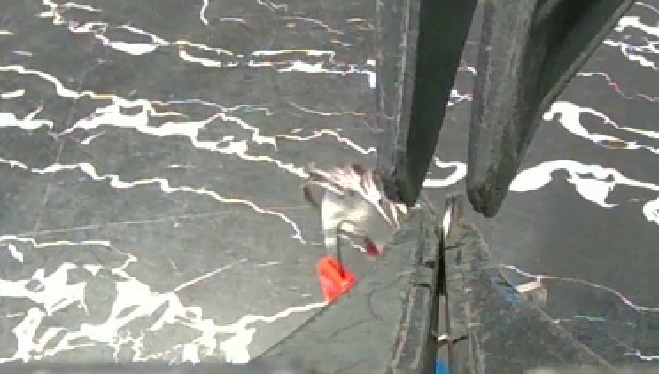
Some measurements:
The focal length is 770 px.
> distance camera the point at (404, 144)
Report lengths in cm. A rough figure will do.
Looks like 15 cm.
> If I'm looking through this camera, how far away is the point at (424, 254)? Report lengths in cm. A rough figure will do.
It's 12 cm away.
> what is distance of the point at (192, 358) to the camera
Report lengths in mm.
It's 296 mm away.
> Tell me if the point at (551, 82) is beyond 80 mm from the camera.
yes
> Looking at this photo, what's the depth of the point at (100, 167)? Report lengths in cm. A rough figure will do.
Roughly 37 cm.
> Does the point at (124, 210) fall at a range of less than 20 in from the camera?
yes
